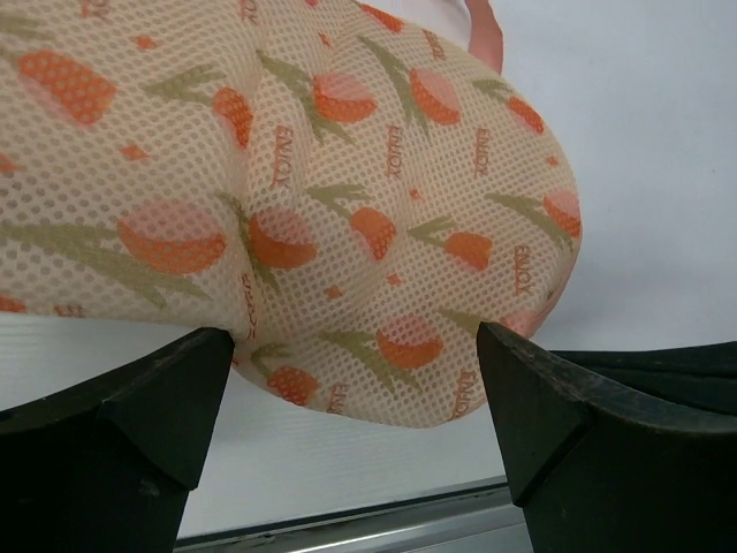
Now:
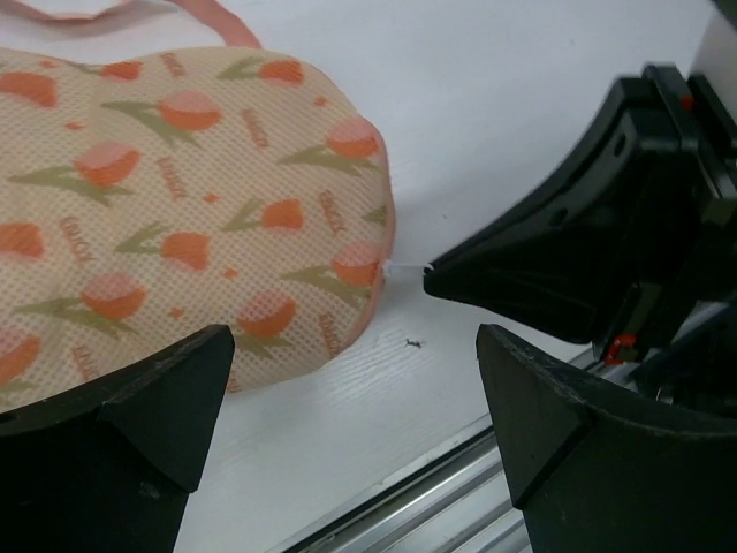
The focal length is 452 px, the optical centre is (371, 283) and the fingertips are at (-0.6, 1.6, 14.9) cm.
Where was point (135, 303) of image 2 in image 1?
[299, 258]
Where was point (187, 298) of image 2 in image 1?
[351, 283]
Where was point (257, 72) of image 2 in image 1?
[506, 99]
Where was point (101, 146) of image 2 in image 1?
[343, 77]
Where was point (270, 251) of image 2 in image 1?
[440, 278]
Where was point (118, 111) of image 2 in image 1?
[372, 52]
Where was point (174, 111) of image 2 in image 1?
[422, 88]
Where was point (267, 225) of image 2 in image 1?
[449, 250]
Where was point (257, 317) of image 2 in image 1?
[397, 340]
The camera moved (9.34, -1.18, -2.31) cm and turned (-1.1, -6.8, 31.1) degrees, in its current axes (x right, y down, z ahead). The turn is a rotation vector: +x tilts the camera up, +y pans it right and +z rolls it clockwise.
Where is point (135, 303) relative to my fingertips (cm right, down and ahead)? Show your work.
Match in image 1: (299, 258)
Lens distortion: small
Without the rotation = (299, 258) rotated by (1.1, 6.8, -31.1) degrees = (346, 276)
Parallax in x = 346 - 135 = 211 px
Pixels from centre = 346 - 371 = -25 px
Depth = (focal length * move right - pixels from centre * move ahead) / parallax = (452 * 9.34 - (-25) * (-2.31)) / 211 = (4221.68 - 57.75) / 211 = 4163.93 / 211 = 19.7 cm
Right of the camera = (x - centre x) * depth / focal length = (135 - 371) * 19.7 / 452 = -10.3 cm
Down from the camera = (y - centre y) * depth / focal length = (303 - 283) * 19.7 / 452 = 0.9 cm
Offset = (right, down, depth) - fingertips = (-10.3, 0.9, 19.7) - (-0.6, 1.6, 14.9) = (-9.7, -0.7, 4.8) cm
Would the fingertips close on that exact spot? no
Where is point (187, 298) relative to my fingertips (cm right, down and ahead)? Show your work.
Match in image 1: (351, 283)
Lens distortion: small
Without the rotation = (351, 283) rotated by (1.1, 6.8, -31.1) degrees = (403, 271)
Parallax in x = 403 - 187 = 216 px
Pixels from centre = 403 - 371 = 32 px
Depth = (focal length * move right - pixels from centre * move ahead) / parallax = (452 * 9.34 - 32 * (-2.31)) / 216 = (4221.68 - (-73.92)) / 216 = 4295.6 / 216 = 19.9 cm
Right of the camera = (x - centre x) * depth / focal length = (187 - 371) * 19.9 / 452 = -8.1 cm
Down from the camera = (y - centre y) * depth / focal length = (298 - 283) * 19.9 / 452 = 0.7 cm
Offset = (right, down, depth) - fingertips = (-8.1, 0.7, 19.9) - (-0.6, 1.6, 14.9) = (-7.5, -0.9, 5.0) cm
Would the fingertips close on that exact spot? no
